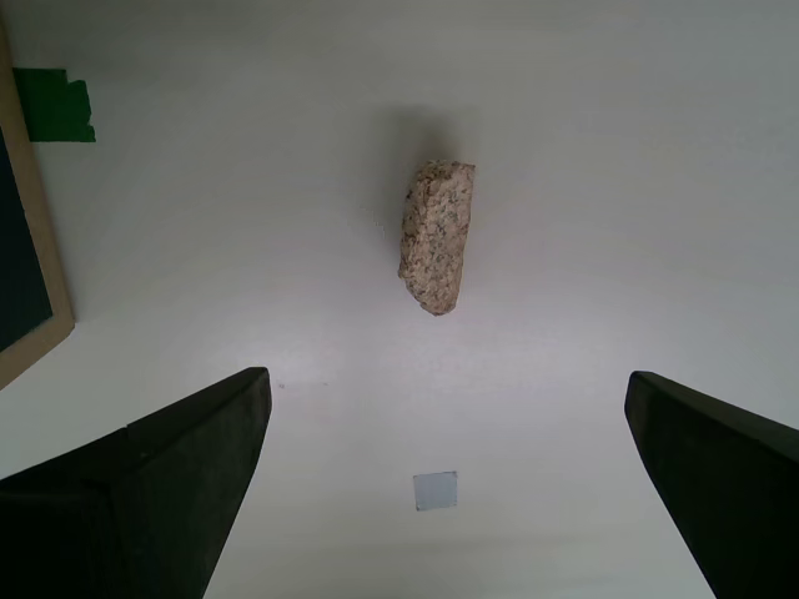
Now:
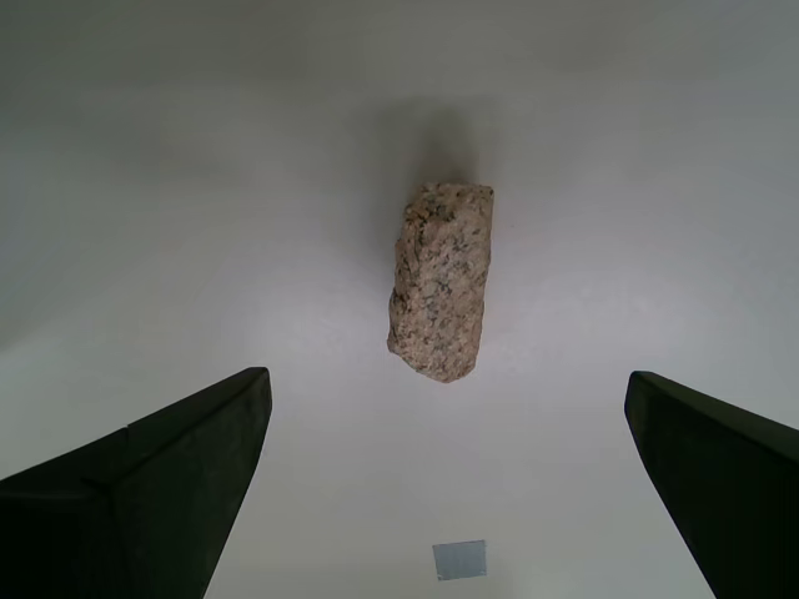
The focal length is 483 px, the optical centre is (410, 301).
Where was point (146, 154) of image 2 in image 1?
[221, 132]
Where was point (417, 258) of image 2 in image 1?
[425, 205]
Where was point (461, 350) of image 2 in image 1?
[448, 285]
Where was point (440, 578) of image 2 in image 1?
[418, 508]
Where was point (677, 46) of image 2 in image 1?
[595, 83]
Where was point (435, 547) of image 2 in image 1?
[415, 477]
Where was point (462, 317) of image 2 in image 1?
[451, 257]
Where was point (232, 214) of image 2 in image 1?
[280, 181]
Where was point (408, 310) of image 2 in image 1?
[417, 242]
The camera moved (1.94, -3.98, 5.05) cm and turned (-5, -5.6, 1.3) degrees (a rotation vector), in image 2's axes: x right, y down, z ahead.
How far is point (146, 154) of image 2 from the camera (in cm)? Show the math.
Match in image 1: (221, 132)
Lens distortion: small
With the camera's turn undone = (221, 132) rotated by (5, 5.6, -1.3) degrees = (264, 94)
Disparity in x = 264 - 146 = 118 px
Pixels from centre = 264 - 410 = -146 px
Depth = (focal length · move right - pixels from centre · move ahead) / disparity = (483 · 1.94 - (-146) · 5.05) / 118 = (937.02 - (-737.3)) / 118 = 1674.32 / 118 = 14.2 cm
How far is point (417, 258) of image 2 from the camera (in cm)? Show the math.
Match in image 1: (425, 205)
Lens distortion: small
With the camera's turn undone = (425, 205) rotated by (5, 5.6, -1.3) degrees = (471, 158)
Disparity in y = 158 - 258 = -100 px
Pixels from centre = 158 - 301 = -143 px
Depth = (focal length · move down - pixels from centre · move ahead) / disparity = (483 · (-3.98) - (-143) · 5.05) / (-100) = (-1922.34 - (-722.15)) / (-100) = -1200.19 / (-100) = 12.0 cm
